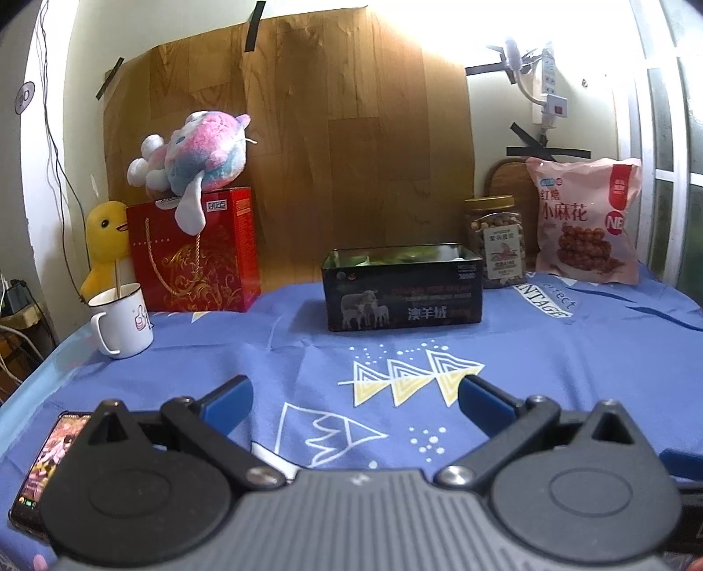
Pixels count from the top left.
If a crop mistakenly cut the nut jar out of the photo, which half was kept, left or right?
left

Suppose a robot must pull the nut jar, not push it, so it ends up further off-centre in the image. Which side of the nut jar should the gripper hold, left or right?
right

